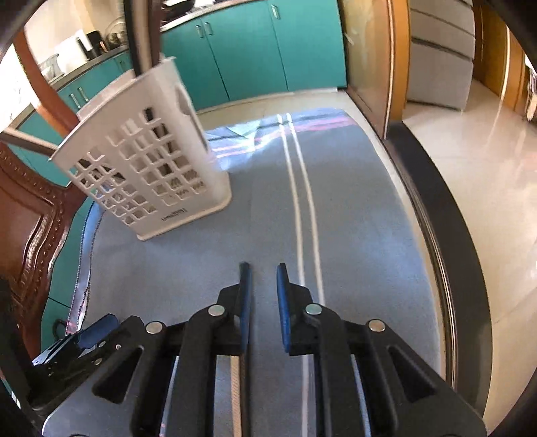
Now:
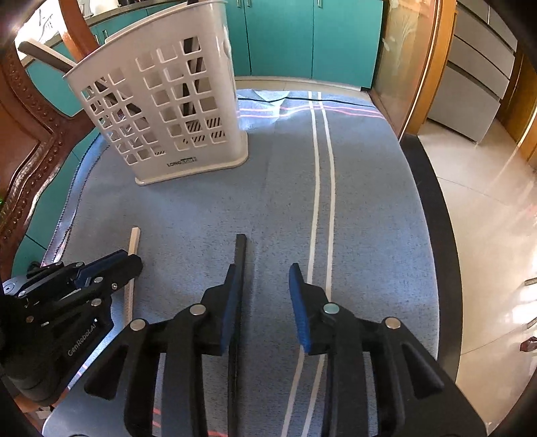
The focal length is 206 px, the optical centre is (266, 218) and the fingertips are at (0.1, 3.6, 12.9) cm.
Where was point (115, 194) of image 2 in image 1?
[121, 252]
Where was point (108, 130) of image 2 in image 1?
[101, 199]
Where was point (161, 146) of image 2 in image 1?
[151, 205]
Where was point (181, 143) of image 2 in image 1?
[168, 199]
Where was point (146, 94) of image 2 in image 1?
[125, 164]
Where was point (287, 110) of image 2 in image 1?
[261, 141]
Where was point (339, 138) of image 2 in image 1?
[312, 160]
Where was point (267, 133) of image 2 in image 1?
[245, 169]
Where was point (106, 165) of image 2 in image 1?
[107, 227]
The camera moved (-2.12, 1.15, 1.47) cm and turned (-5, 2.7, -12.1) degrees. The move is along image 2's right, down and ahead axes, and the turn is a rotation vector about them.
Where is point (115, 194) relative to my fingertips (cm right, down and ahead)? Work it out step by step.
In image 1: (121, 252)
Lens distortion: large, but it mostly cancels out here
With the camera's turn undone = (121, 252) rotated by (5, -2.7, 12.1) degrees = (104, 202)
Parallax in x = 104 - 115 = -11 px
Pixels from centre = 104 - 266 = -162 px
Depth = (focal length * move right - pixels from centre * move ahead) / parallax = (206 * (-2.12) - (-162) * 1.47) / (-11) = (-436.72 - (-238.14)) / (-11) = -198.58 / (-11) = 18.1 cm
Right of the camera ≈ -16.6 cm
Down from the camera ≈ -2.7 cm
Offset = (right, down, depth) - fingertips = (-16.6, -2.7, 18.1) - (0.1, 3.6, 12.9) = (-16.7, -6.3, 5.2) cm
If I closed now, would that point be between the fingertips? no
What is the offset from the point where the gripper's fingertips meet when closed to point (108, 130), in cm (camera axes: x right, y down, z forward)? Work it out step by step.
In image 1: (101, 199)
Lens distortion: too large to triangulate
Depth by eye ≈ 13.1 cm
Right of the camera ≈ -14.1 cm
Down from the camera ≈ -7.9 cm
Offset = (right, down, depth) - fingertips = (-14.1, -7.9, 13.1) - (0.1, 3.6, 12.9) = (-14.2, -11.5, 0.2) cm
If I closed now, would that point be between the fingertips? no
